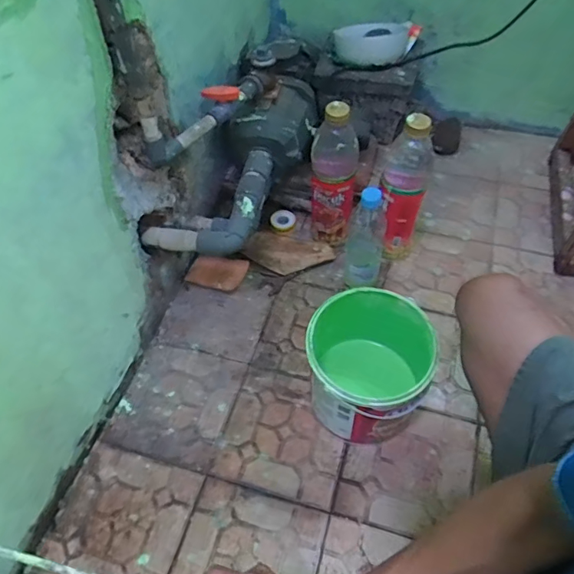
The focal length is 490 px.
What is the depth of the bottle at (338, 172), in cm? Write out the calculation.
Edge pixels: (342, 101), (323, 241)
Real size ≈ 26.7 cm
Size in pixels = sqrt((342 - 323)^2 + (241 - 101)^2) = 141 px
Distance = focal length * real size / size in pixels = 490 * 26.7 / 141 = 92.8 cm
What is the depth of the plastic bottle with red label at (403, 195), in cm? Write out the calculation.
Edge pixels: (421, 112), (385, 256)
Real size ≈ 27.4 cm
Size in pixels = sqrt((421 - 385)^2 + (256 - 112)^2) = 148 px
Distance = focal length * real size / size in pixels = 490 * 27.4 / 148 = 90.7 cm
